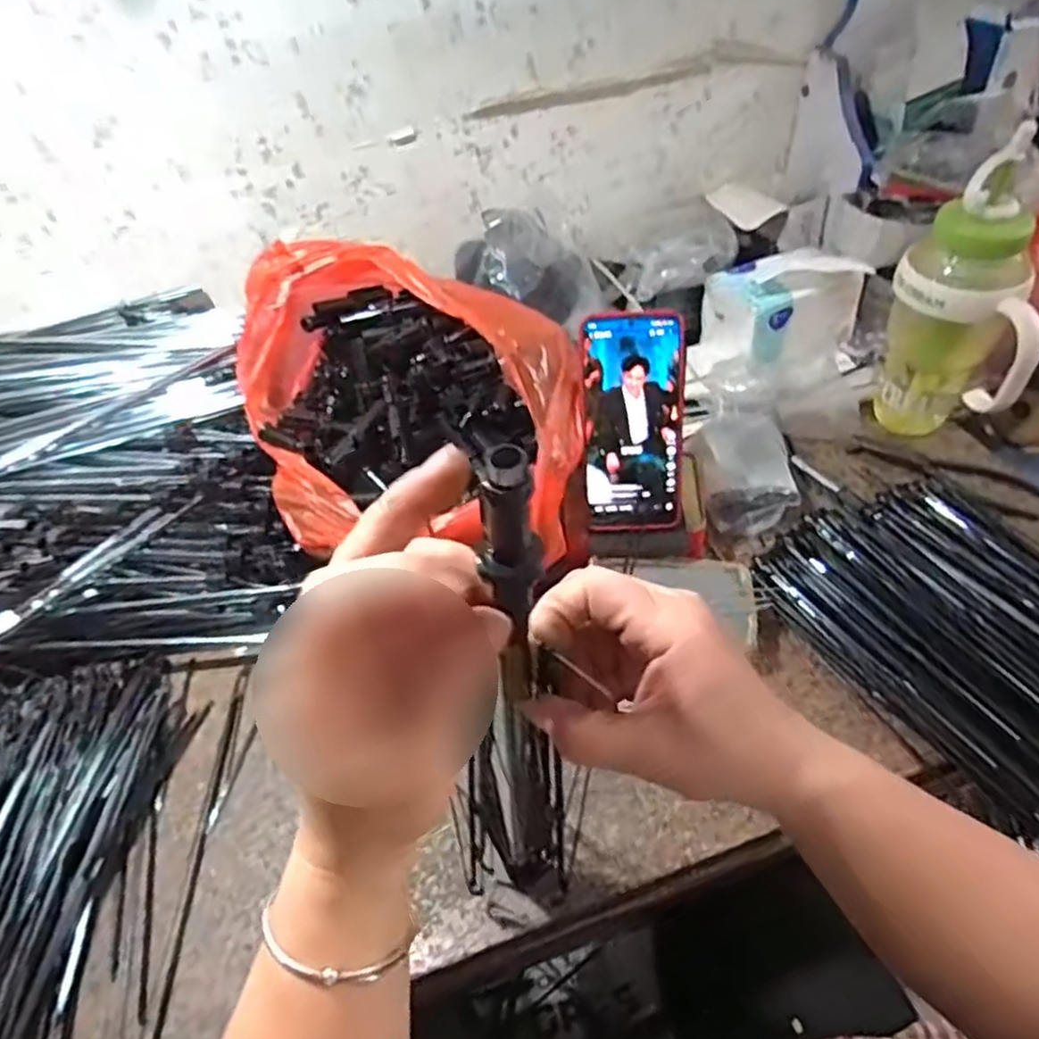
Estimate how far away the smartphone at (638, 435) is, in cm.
54.6
